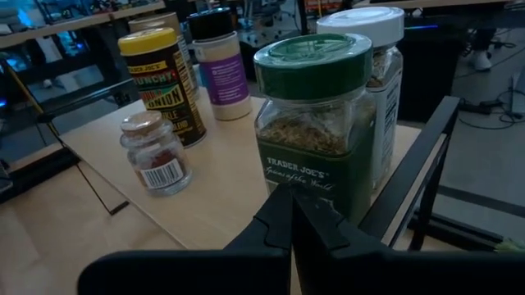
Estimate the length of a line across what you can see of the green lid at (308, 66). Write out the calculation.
Real span ≈ 4.3 cm
Opposite edges: (256, 72), (371, 61)
Span in the image = √((371 - 256)² + (72 - 61)²) = 116 px
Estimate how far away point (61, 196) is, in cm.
49.2
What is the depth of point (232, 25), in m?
0.27
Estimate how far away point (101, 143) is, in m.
0.31
